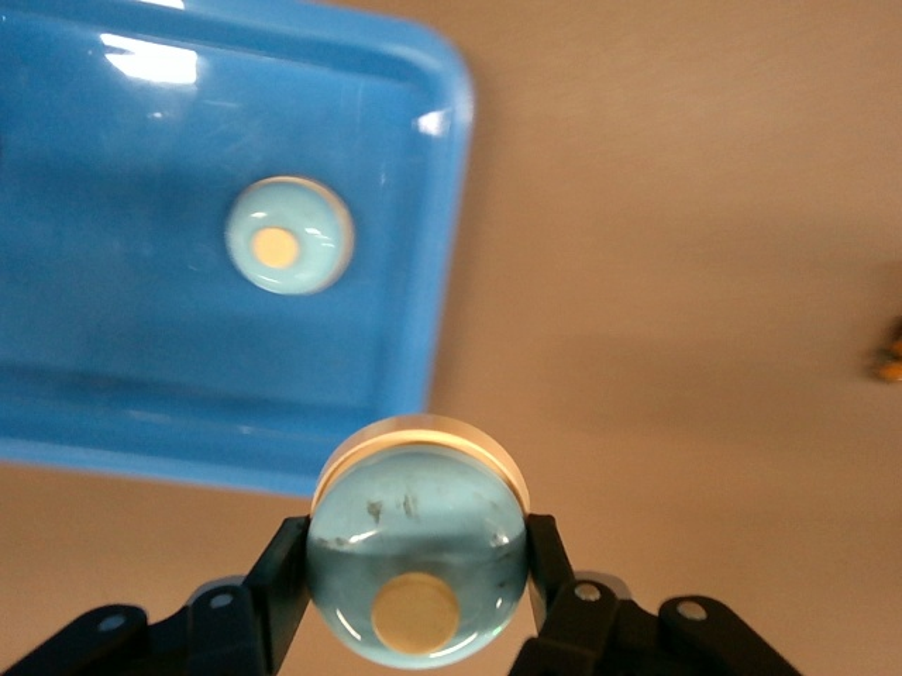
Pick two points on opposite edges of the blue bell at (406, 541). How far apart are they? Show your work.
Physical size ≈ 5.5 cm
Opposite edges: (308, 539), (526, 544)
Size in the image = √((526 - 308)² + (544 - 539)²) = 218 px
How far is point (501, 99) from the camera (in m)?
0.29
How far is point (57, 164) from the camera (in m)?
0.29
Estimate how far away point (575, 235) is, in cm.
31.2
